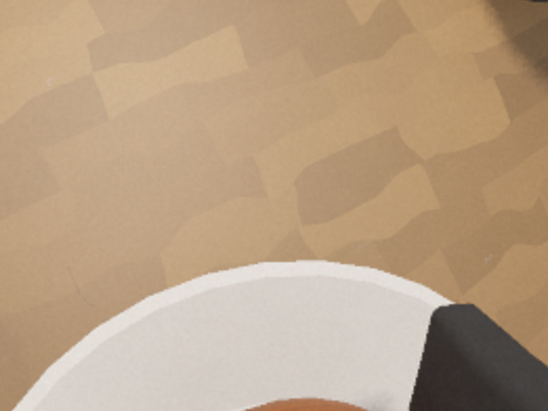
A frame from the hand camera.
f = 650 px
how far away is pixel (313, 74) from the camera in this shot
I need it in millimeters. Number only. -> 169
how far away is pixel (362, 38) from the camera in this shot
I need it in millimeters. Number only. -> 174
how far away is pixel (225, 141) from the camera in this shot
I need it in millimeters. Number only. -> 159
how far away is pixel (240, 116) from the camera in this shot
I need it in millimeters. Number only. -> 162
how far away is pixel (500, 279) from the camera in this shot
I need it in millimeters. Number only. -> 171
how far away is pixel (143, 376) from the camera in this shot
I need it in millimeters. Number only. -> 130
